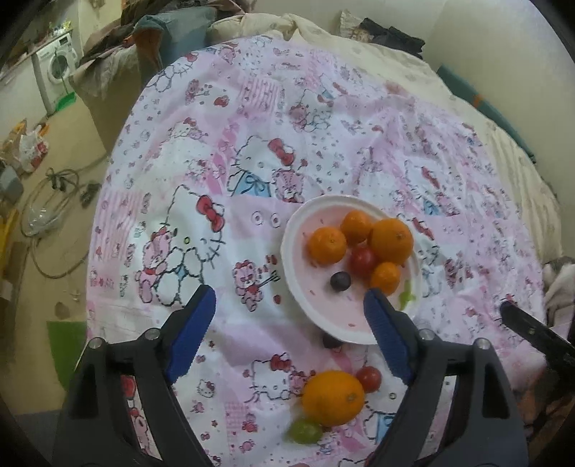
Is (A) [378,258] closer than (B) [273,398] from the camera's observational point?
No

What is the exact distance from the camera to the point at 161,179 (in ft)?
0.807

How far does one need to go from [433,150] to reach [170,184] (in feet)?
1.799

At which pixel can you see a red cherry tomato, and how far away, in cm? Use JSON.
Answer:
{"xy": [363, 259], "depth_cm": 25.9}

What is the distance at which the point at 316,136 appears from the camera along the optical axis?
14.60 inches

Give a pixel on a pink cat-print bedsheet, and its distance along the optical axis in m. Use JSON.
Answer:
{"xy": [251, 125], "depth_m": 0.358}

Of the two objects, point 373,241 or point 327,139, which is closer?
point 373,241

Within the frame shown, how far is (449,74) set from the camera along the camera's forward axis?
34.86 inches

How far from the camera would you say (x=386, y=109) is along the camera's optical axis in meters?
0.461

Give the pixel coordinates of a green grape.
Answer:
[304, 431]

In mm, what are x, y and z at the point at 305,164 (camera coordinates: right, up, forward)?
(26, 101, 328)

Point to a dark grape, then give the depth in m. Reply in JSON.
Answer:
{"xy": [340, 280], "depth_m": 0.244}

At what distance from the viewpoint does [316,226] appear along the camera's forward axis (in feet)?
0.944

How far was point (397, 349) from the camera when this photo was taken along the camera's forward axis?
0.069 meters

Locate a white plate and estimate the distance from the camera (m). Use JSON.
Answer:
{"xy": [293, 251], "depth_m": 0.248}

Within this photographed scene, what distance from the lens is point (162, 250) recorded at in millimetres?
207

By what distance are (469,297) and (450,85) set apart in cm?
138.6

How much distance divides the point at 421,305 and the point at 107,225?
44.5 cm

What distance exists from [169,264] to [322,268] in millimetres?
175

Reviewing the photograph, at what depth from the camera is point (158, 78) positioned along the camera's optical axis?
0.850ft

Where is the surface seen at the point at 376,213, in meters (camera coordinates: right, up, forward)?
(0.130, 0.026, 0.310)
